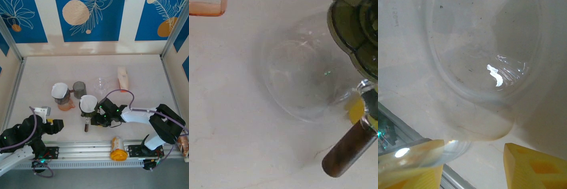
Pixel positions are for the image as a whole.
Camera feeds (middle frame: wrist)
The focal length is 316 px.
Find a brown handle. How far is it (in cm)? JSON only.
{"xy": [349, 149], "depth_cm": 25.9}
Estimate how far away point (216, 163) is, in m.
0.269
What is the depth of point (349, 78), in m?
0.370
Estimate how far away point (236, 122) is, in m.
0.289
